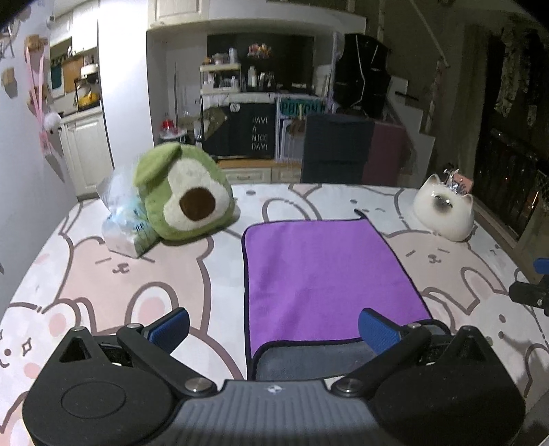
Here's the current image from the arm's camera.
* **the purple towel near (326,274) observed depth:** 0.420m.
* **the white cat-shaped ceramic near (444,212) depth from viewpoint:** 0.507m.
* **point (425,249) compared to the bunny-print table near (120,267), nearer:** The bunny-print table near (120,267).
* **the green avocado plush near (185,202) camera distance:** 0.440m.
